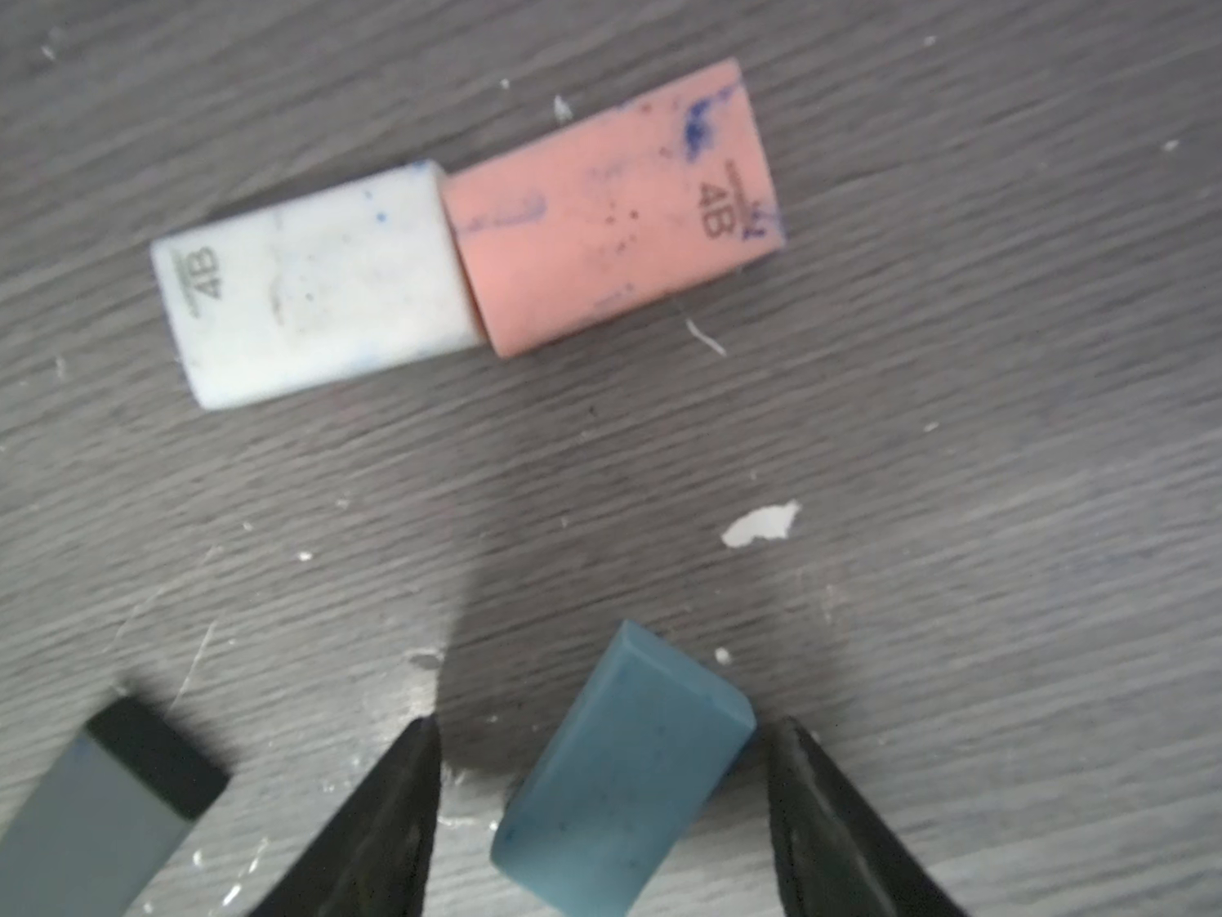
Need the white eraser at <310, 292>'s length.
4.2 cm.

